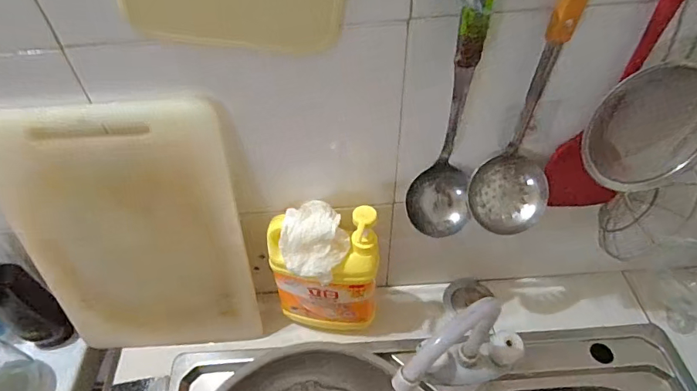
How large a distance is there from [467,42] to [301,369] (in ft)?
1.451

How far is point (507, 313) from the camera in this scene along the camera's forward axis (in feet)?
2.276

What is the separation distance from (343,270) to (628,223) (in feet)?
1.321

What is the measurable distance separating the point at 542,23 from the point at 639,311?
51.8 centimetres

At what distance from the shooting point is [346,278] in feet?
1.871

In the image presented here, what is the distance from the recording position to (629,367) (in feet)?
2.100

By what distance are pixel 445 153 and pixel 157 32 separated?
0.326 metres

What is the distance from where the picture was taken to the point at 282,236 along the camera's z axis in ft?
1.777

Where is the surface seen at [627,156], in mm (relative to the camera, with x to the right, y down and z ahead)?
(311, -42, 509)

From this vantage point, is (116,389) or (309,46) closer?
(309,46)

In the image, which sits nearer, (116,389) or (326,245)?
(326,245)

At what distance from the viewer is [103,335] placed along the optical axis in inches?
25.67

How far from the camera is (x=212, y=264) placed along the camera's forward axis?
572 mm

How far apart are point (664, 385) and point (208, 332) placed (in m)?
0.662

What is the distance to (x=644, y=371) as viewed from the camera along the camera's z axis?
633mm

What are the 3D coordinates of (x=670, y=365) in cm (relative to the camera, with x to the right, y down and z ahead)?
(45.4, 24.2, 62.8)

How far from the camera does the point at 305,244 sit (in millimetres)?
536

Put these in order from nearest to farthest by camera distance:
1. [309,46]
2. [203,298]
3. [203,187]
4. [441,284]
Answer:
[309,46]
[203,187]
[203,298]
[441,284]

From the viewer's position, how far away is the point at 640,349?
2.136 ft

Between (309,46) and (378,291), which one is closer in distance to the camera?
(309,46)

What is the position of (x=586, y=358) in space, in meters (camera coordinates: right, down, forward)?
(0.352, 0.243, 0.654)

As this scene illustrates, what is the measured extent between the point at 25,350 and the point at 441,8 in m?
0.764

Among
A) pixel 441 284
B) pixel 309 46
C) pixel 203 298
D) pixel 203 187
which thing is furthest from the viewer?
pixel 441 284
